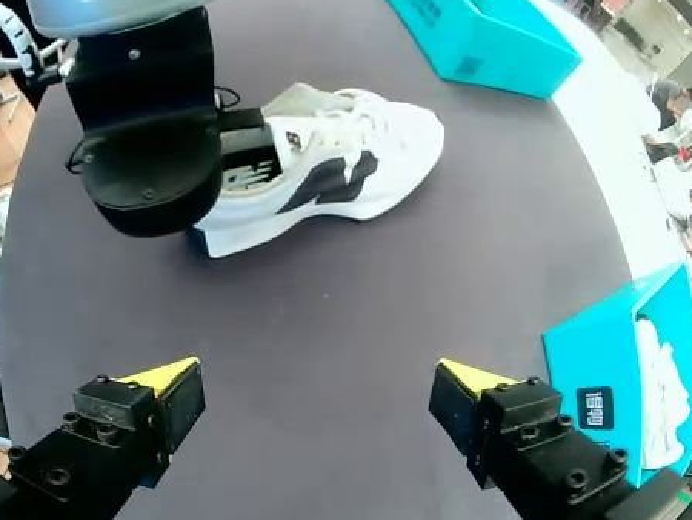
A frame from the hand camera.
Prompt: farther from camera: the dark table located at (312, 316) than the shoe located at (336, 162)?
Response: Yes.

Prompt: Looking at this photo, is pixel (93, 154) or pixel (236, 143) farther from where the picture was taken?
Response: I think pixel (236, 143).

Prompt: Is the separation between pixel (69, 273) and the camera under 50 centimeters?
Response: Yes.

